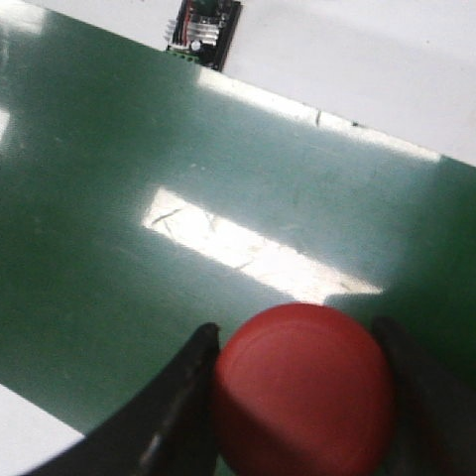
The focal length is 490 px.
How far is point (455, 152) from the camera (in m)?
0.248
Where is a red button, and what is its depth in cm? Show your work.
Pixel: (304, 407)
Endpoints: (213, 389), (393, 389)
Size in pixels = 393 - 213 = 180 px
True size ≈ 3.3 cm
Depth = focal length · true size / size in pixels = 490 · 3.3 / 180 = 9.0 cm
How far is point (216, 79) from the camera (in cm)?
19.9
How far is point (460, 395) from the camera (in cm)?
8.0
